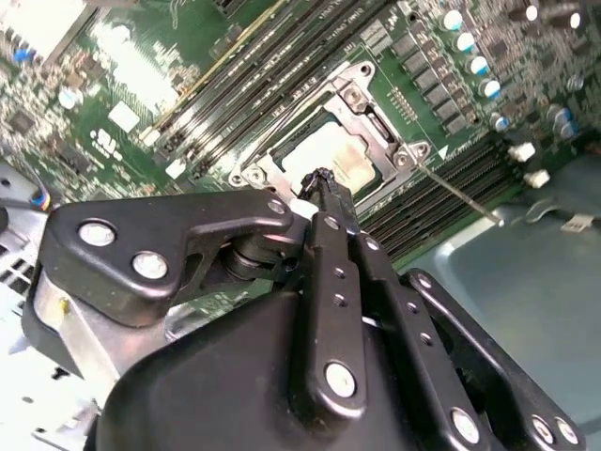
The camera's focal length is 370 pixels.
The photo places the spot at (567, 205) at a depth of 20.2 cm.
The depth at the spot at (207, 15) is 18.2 cm.
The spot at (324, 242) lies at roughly 11.1 cm from the camera.
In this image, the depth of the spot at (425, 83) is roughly 19.1 cm.
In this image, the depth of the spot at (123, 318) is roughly 7.1 cm.
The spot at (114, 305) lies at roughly 6.9 cm from the camera.
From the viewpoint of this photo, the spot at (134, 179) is 22.5 cm away.
